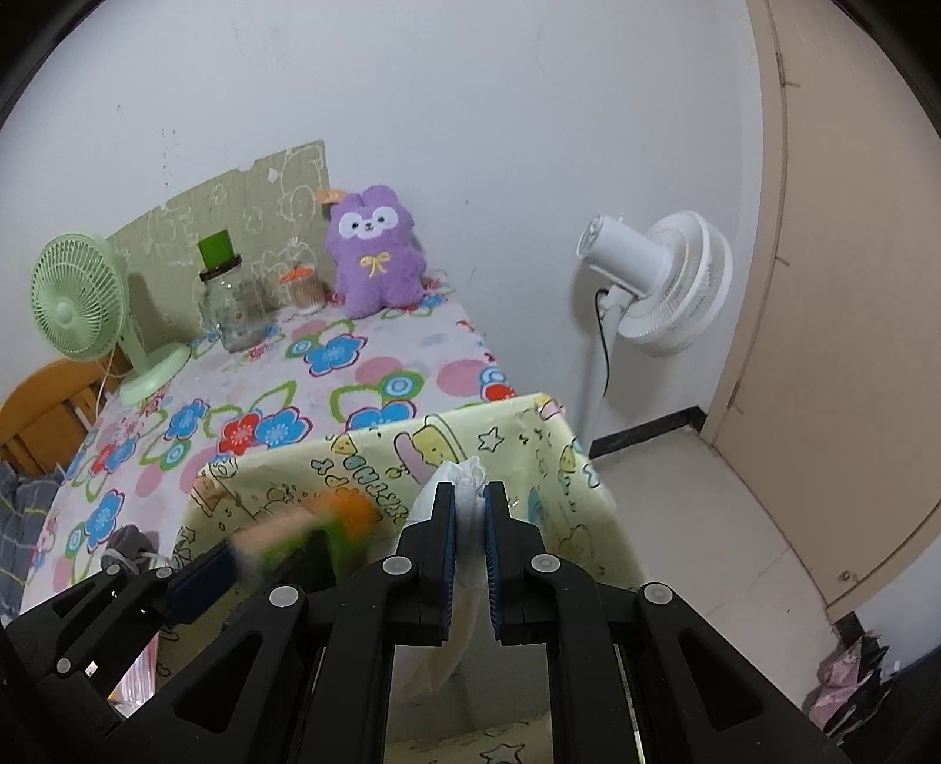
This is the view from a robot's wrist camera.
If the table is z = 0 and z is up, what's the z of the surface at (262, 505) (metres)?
0.068 meters.
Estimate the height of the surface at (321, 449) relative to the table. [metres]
0.097 meters.
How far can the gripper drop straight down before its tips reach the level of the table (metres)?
0.105 meters.
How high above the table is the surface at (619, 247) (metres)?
0.052 meters.
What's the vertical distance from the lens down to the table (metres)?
0.216 meters.
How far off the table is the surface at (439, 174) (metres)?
0.177 meters.
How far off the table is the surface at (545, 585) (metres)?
0.137 meters.
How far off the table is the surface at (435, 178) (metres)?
0.171 meters.
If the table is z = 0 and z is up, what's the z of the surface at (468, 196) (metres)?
0.128 meters.
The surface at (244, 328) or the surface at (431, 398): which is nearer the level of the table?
The surface at (431, 398).
